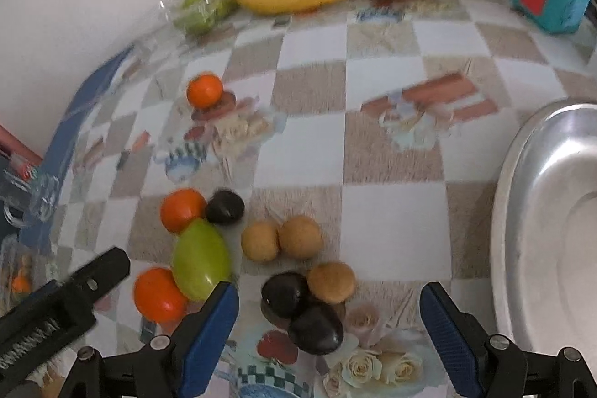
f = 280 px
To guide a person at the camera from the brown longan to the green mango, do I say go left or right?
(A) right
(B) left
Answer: B
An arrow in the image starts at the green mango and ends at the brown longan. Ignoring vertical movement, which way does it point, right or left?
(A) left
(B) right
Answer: B
